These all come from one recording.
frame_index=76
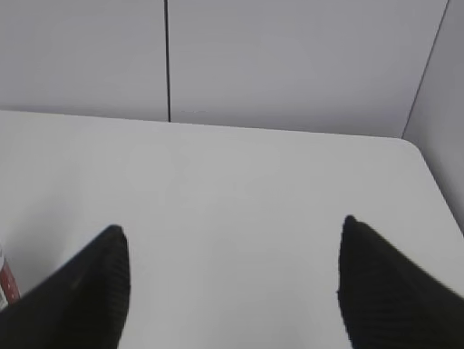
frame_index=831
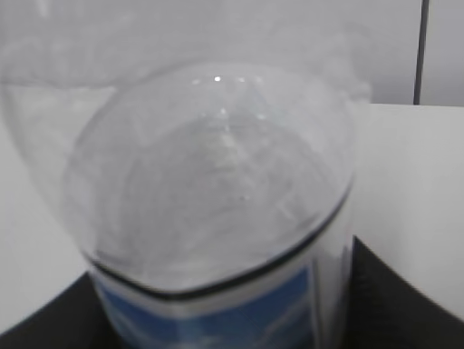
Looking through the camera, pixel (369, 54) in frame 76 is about 638 mm away.
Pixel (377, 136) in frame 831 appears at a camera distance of 278 mm.
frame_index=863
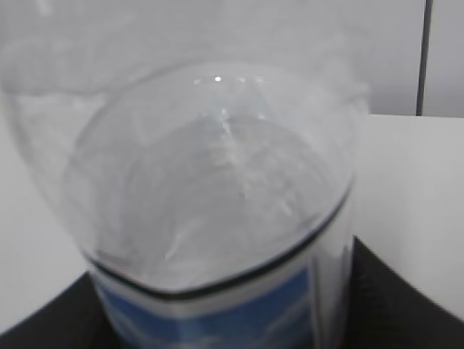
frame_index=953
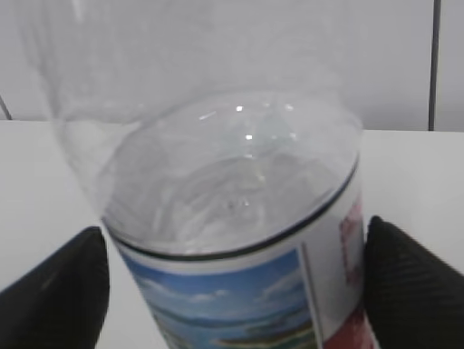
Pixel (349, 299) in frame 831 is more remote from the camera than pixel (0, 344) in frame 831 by 22 mm.
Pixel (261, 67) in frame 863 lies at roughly 320 mm from the camera.
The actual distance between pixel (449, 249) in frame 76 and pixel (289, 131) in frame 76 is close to 276 mm.
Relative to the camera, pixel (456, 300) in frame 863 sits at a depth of 191 mm.
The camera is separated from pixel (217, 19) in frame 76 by 599 mm.
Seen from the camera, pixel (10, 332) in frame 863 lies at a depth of 74 mm.
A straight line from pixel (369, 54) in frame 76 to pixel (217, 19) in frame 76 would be 224 mm long.
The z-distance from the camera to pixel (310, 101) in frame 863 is 315 mm.
